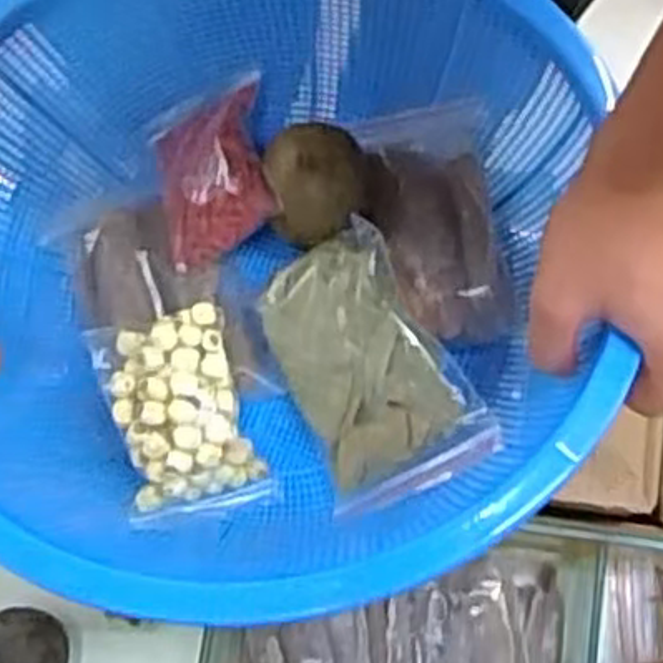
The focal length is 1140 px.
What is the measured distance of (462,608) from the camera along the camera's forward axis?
25.10 inches

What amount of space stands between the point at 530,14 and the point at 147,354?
250 millimetres

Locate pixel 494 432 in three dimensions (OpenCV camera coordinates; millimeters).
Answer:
(79, 49, 549)

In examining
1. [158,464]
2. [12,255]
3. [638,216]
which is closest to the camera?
[638,216]

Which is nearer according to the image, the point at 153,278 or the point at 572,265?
the point at 572,265

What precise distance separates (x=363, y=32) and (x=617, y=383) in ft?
0.771

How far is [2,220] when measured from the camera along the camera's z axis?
64.8 centimetres

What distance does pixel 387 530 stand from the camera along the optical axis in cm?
55.0

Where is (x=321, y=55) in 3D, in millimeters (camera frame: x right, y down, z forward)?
(-5, -149, 611)

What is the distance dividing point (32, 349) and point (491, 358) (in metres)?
0.260

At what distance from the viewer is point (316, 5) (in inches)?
23.18

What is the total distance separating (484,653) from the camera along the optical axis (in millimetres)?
631

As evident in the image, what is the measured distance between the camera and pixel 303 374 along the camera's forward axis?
57.8 centimetres

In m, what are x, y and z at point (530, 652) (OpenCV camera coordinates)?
(0.114, 0.184, 0.649)

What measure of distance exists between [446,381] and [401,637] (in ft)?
0.561

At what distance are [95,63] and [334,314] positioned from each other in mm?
188

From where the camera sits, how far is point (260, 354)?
598mm

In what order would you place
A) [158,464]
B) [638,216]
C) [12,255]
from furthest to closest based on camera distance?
[12,255] > [158,464] > [638,216]

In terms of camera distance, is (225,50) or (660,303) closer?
(660,303)

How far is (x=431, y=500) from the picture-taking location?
1.778 feet

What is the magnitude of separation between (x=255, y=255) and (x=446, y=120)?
12.5cm

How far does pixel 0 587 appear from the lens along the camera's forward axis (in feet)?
2.294

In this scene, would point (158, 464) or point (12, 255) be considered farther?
point (12, 255)
